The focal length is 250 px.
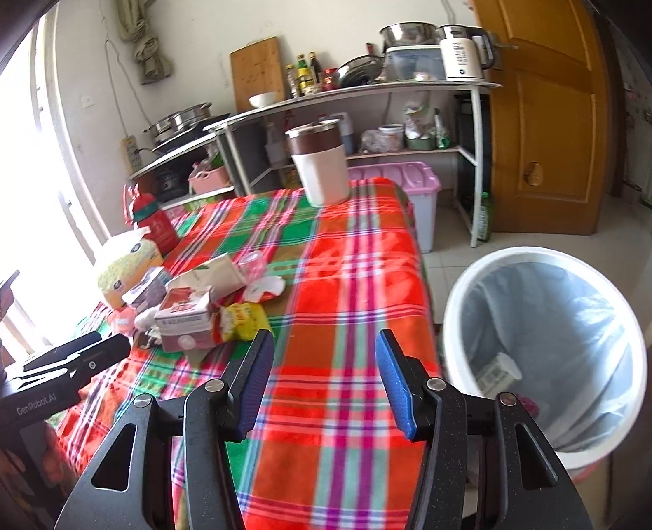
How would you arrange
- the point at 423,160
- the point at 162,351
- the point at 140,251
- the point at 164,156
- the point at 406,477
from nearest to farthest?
the point at 406,477 → the point at 162,351 → the point at 140,251 → the point at 164,156 → the point at 423,160

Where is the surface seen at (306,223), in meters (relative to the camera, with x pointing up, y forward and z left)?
(0.062, 0.374, 0.029)

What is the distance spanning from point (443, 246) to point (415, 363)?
1.115 metres

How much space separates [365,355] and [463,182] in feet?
4.200

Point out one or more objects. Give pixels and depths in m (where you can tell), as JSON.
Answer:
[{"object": "white bin", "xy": [547, 347]}, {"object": "cup", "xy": [500, 371], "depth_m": 0.219}, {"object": "carton", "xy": [186, 316], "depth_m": 0.184}, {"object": "yellow wrapper", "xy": [242, 322], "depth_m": 0.211}, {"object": "wooden door", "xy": [547, 120]}, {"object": "pink box", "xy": [424, 180], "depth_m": 0.919}]

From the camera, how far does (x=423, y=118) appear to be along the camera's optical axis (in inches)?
38.54

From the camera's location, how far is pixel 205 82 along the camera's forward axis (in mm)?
1133

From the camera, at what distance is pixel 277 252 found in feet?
1.091

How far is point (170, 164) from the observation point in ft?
3.836

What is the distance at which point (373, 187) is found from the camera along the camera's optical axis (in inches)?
17.28

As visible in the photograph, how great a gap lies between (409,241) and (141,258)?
16.37 inches

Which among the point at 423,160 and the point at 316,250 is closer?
the point at 316,250

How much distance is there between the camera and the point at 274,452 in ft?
0.436

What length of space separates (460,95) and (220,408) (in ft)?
4.747

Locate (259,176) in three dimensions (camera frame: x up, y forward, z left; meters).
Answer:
(0.440, 1.174, 0.327)

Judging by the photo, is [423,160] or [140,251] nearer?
[140,251]

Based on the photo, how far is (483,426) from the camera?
5.9cm

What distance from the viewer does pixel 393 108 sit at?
111.3 centimetres
